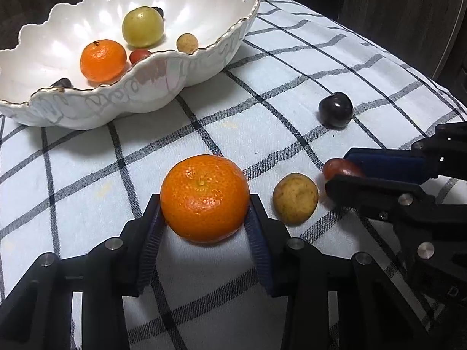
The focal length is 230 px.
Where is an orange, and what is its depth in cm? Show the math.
Position in the image: (206, 190)
Edges: (160, 198), (249, 198)
Size in pixels = 249 − 160 = 89 px
Real size ≈ 4.2 cm
Depth = focal length × real size ÷ size in pixels = 230 × 4.2 ÷ 89 = 10.9 cm
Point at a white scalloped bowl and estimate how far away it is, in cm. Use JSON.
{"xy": [216, 13], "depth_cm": 24.3}
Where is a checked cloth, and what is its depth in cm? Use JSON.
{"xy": [28, 191], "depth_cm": 14.2}
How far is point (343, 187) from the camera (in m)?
0.101
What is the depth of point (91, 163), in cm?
15.8
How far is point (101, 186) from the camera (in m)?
0.146
